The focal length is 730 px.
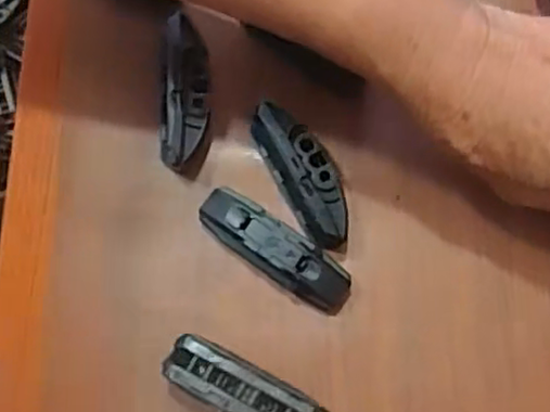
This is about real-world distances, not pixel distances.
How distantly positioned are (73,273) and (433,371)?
0.537ft

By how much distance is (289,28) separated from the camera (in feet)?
0.878

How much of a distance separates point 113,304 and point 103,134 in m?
0.079

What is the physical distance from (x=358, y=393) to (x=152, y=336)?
93 mm

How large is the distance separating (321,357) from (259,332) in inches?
1.15

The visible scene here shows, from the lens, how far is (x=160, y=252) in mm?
327

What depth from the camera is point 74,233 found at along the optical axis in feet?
1.083

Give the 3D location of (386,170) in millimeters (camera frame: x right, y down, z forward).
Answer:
(52, -16, 335)

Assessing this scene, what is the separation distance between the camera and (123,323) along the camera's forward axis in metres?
0.320

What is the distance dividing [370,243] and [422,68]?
9.7cm

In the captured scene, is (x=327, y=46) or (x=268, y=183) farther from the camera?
(x=268, y=183)

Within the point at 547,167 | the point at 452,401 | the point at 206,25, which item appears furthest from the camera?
the point at 206,25

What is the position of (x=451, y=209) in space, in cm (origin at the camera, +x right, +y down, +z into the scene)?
(8.1, 0.2, 33.1)

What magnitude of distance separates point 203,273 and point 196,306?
15 millimetres

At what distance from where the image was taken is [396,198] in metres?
0.333

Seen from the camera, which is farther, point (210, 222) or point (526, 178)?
point (210, 222)

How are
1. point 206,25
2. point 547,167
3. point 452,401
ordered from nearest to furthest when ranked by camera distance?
point 547,167
point 452,401
point 206,25

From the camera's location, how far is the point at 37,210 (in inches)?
13.12

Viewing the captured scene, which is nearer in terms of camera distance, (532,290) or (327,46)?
(327,46)

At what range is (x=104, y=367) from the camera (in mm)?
318

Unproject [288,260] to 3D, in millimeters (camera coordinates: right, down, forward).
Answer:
(6, 23, 308)

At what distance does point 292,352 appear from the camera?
319 mm

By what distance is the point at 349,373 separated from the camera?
317mm
